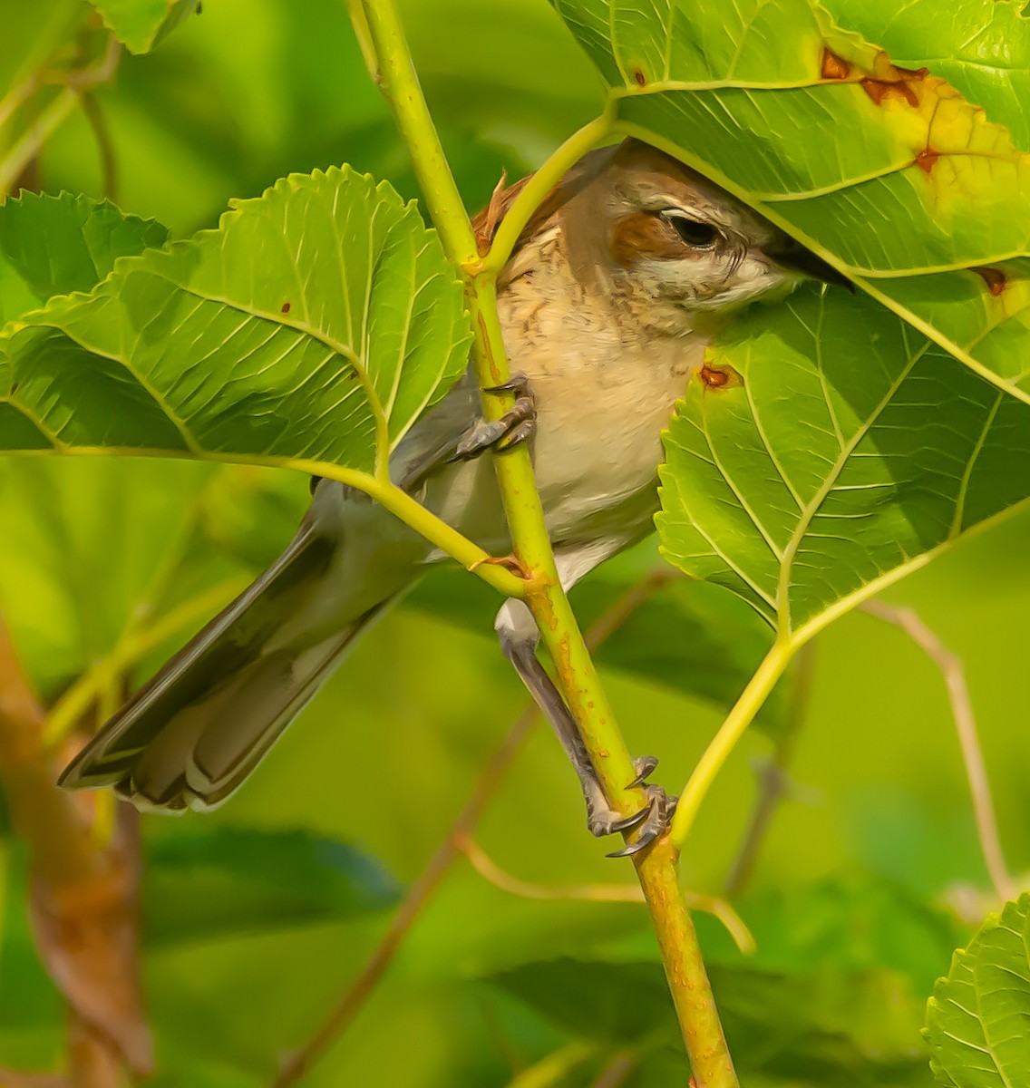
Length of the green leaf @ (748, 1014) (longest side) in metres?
0.076 m.

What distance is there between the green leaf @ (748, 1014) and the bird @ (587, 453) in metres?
0.112 m.

